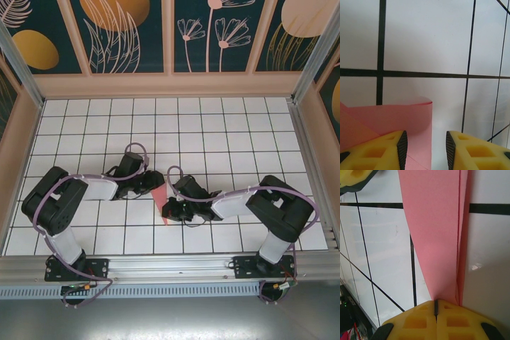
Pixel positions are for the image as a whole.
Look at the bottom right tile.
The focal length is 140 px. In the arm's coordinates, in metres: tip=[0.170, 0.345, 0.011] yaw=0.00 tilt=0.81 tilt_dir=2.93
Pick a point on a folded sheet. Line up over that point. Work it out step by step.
Folded sheet: at (433, 223)
Spot straight below the gripper: (440, 305)
Error right in the image ~ -0.001 m
Error up in the image ~ 0.055 m
Image right, in the arm's axes = (cos(yaw), sin(yaw)) = (cos(0.00), sin(0.00)) = (1.000, 0.000)
Image up, in the arm's axes = (-sin(yaw), cos(yaw)) = (0.000, 1.000)
Move = error right * image right + error up * image up = -0.001 * (1.000, 0.000) + 0.055 * (0.000, 1.000) = (-0.001, 0.055) m
New position = tip + move = (0.170, 0.345) + (-0.001, 0.055) = (0.169, 0.400) m
Length of the move = sqrt((-0.001)**2 + 0.055**2) = 0.055 m
Lined up already (within 0.02 m)? 0.055 >= 0.02, so no
